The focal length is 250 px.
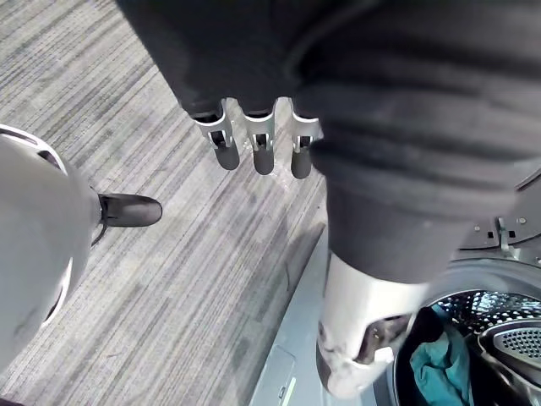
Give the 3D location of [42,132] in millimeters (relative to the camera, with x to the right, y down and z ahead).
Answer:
(-454, -151, 494)

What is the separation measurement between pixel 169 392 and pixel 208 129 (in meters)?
0.63

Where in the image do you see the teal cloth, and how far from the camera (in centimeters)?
(439, 359), 45.5 centimeters

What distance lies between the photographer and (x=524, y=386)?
1.220 feet

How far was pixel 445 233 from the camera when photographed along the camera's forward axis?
5.8 cm

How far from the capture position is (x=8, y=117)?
469 millimetres

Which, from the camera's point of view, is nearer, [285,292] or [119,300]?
[119,300]

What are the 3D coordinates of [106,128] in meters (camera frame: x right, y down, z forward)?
(-0.365, -0.175, 0.547)

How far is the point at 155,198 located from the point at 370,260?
0.59 metres

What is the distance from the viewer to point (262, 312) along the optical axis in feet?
2.20

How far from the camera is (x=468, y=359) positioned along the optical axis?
0.43 metres

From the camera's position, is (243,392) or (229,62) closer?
(229,62)

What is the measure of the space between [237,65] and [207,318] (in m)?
0.63

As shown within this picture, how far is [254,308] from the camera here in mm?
662

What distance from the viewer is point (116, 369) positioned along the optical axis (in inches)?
19.91

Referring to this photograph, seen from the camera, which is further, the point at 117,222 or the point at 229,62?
the point at 117,222

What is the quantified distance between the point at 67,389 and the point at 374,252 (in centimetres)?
65.8

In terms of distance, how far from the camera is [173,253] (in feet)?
1.92
